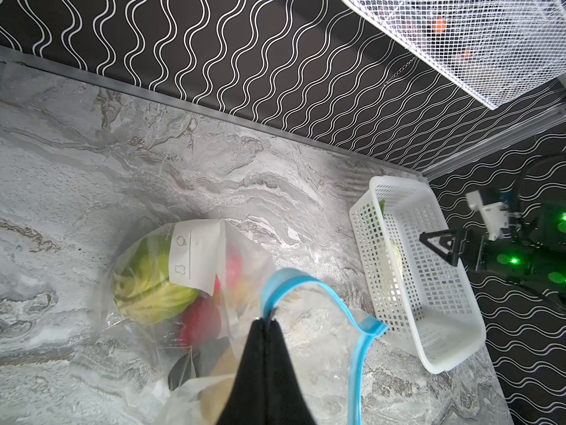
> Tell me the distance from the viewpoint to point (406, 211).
68.8cm
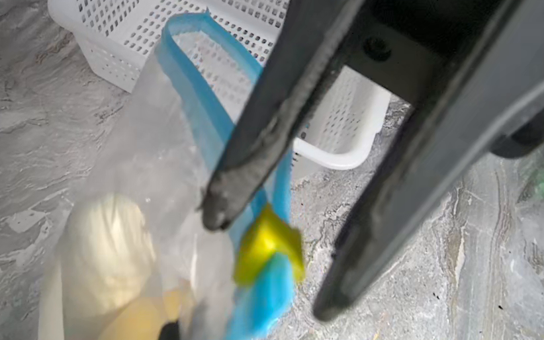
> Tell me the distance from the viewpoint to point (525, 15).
7.6cm
